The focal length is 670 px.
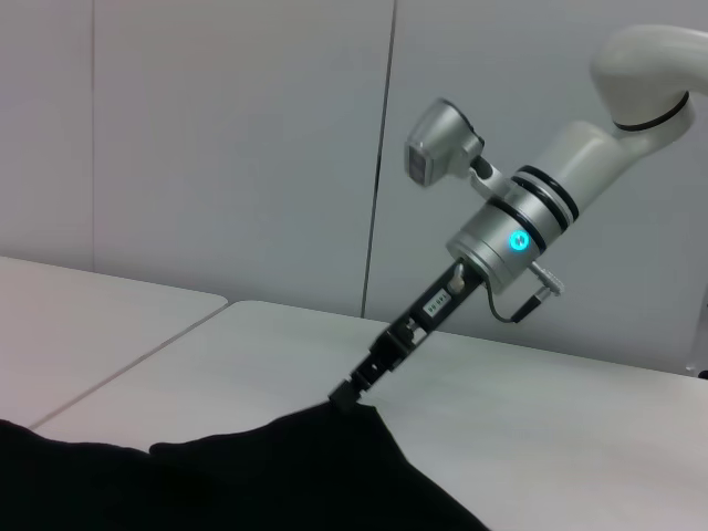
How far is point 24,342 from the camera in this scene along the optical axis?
0.643 m

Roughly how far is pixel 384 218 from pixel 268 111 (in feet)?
0.610

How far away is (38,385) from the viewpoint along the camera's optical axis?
1.843 feet

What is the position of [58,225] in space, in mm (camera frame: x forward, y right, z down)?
(886, -376, -58)

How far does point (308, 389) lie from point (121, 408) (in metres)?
0.160

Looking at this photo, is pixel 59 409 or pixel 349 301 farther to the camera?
pixel 349 301

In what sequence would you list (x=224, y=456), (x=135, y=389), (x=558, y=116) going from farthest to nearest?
(x=558, y=116) > (x=135, y=389) > (x=224, y=456)

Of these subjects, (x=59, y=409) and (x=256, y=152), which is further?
(x=256, y=152)

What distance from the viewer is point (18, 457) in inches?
17.83

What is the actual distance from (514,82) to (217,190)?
37.0 centimetres

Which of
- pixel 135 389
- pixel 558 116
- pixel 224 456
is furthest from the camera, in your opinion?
pixel 558 116

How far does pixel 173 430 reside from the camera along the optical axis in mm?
514

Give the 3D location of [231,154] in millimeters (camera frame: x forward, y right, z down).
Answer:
(816, -138, -139)

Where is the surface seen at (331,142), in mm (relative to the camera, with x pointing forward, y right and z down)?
(787, -18, -149)

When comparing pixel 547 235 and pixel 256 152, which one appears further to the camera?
pixel 256 152

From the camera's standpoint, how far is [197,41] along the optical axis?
793 mm

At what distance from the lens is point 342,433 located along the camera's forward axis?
511 mm

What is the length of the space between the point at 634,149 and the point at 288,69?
0.424 meters

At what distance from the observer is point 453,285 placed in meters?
0.479

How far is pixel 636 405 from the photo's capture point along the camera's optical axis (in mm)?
649

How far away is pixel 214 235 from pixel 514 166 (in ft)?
1.223

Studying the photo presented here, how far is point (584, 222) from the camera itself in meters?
0.750

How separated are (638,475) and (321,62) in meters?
0.528
